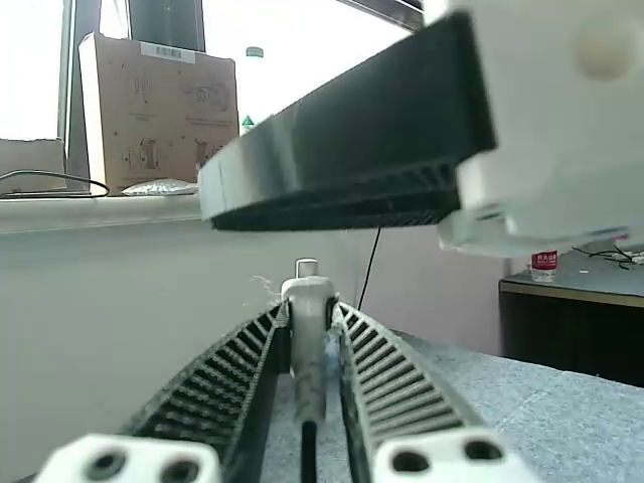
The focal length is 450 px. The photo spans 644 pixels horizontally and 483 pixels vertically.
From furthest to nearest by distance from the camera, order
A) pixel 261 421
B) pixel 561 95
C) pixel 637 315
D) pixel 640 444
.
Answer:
1. pixel 637 315
2. pixel 640 444
3. pixel 261 421
4. pixel 561 95

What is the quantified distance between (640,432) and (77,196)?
65.1 cm

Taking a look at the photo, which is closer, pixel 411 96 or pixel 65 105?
pixel 411 96

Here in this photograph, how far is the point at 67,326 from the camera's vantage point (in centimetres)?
45.9

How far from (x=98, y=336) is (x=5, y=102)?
1.268ft

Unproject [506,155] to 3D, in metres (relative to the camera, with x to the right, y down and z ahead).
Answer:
(0.032, -0.015, 0.080)

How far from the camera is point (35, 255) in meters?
0.434

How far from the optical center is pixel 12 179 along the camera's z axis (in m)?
0.454

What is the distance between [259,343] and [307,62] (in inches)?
36.36

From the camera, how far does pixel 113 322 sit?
0.490 meters

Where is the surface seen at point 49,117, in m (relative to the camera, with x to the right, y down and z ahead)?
(-0.399, -0.183, 0.667)

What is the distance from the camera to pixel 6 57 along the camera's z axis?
2.045 ft

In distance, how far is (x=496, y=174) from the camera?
0.081 metres

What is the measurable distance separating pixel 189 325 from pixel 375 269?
1.280 feet

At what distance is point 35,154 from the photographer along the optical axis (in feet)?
1.548

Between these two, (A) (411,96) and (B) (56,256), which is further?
(B) (56,256)

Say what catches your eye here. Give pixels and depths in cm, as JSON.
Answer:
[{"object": "white two-prong plug", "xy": [307, 333], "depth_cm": 12.6}, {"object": "cardboard box", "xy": [156, 106], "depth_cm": 56.2}]

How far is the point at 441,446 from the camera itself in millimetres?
74
